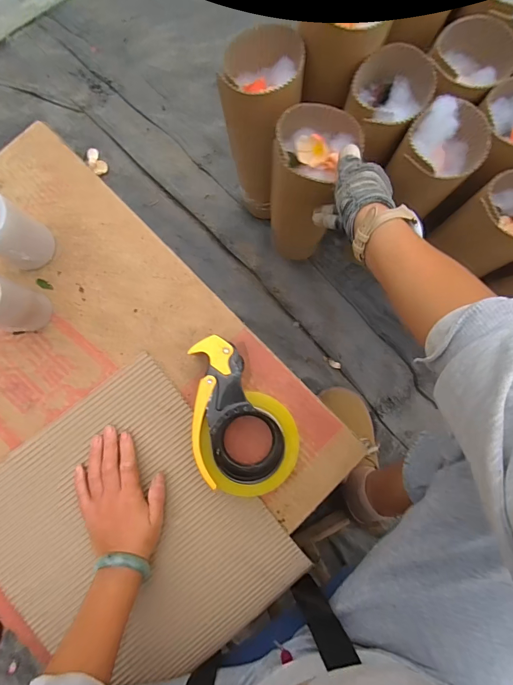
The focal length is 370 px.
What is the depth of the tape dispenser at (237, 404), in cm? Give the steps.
Edges: (232, 344), (237, 496)
Real span ≈ 17.5 cm
Span in pixels = √((237 - 232)² + (496 - 344)²) = 152 px
Depth = focal length · real span / span in pixels = 370 · 17.5 / 152 = 42.6 cm
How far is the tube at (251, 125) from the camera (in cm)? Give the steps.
Edges: (276, 23), (253, 215)
Real span ≈ 30.2 cm
Span in pixels = √((276 - 253)² + (215 - 23)²) = 193 px
Depth = focal length · real span / span in pixels = 370 · 30.2 / 193 = 57.9 cm
